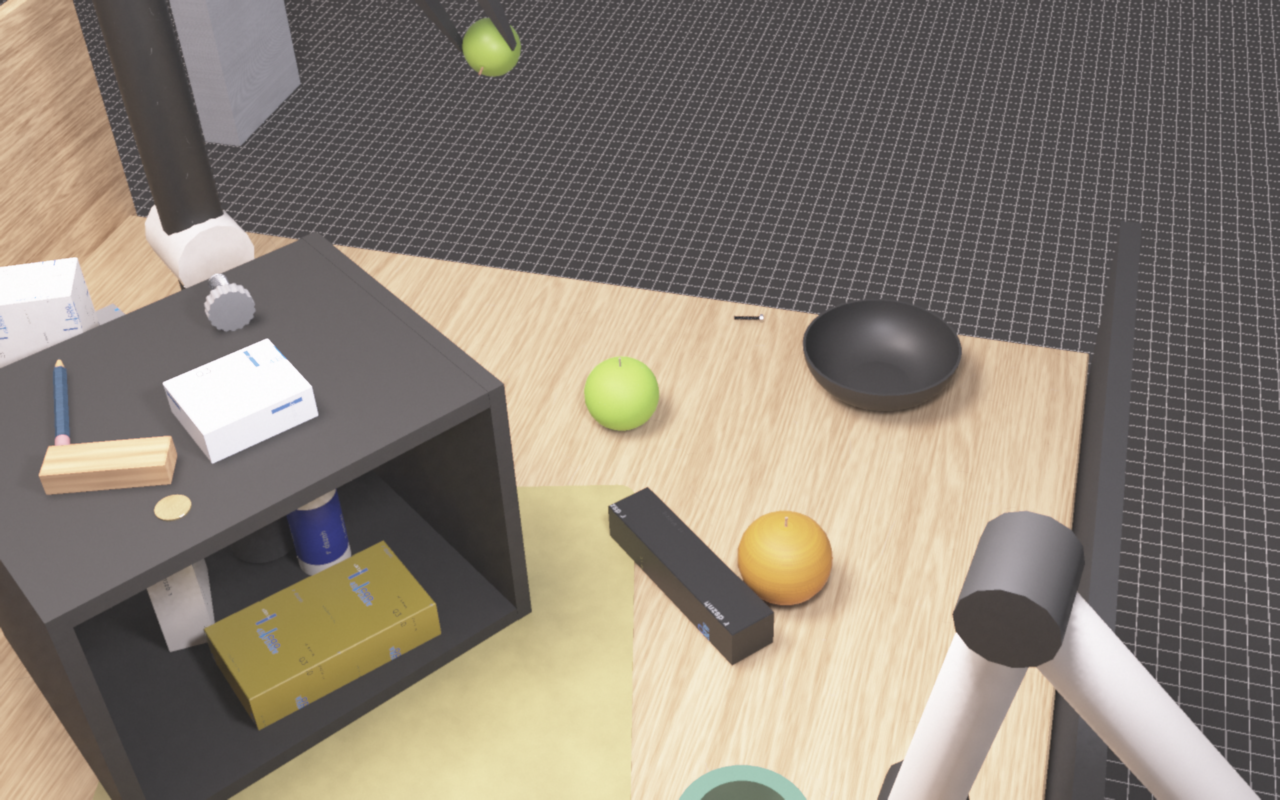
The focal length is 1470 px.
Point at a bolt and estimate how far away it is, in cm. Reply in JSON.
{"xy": [228, 304], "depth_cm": 118.8}
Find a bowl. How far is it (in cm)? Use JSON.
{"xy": [881, 353], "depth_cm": 156.8}
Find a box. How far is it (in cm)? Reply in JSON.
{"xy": [240, 400], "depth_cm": 108.8}
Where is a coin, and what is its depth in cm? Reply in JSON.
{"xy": [172, 508], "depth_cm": 104.2}
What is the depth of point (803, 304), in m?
3.00
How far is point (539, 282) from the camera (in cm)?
170.0
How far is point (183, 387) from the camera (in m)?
1.10
